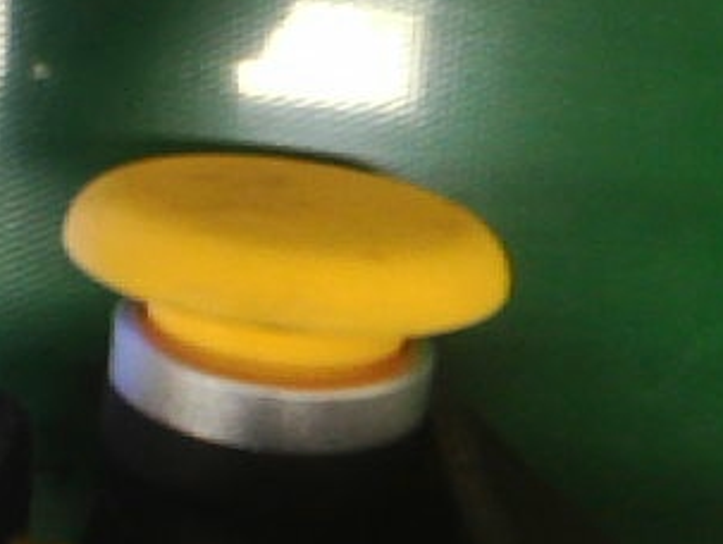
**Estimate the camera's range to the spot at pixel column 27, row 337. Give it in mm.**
128 millimetres

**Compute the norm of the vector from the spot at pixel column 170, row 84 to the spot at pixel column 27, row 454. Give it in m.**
0.042 metres

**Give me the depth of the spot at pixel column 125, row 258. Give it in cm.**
10.7 centimetres

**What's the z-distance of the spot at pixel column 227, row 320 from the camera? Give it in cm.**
10.5 centimetres

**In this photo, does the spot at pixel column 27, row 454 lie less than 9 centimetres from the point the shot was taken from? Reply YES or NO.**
NO

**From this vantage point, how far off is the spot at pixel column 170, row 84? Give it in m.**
0.124 metres

